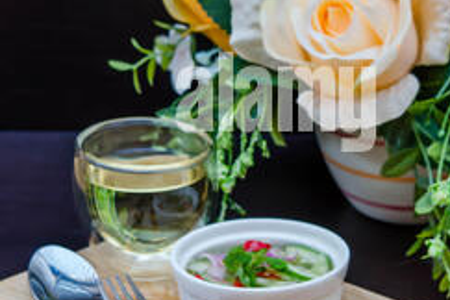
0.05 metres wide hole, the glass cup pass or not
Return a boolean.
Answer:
False
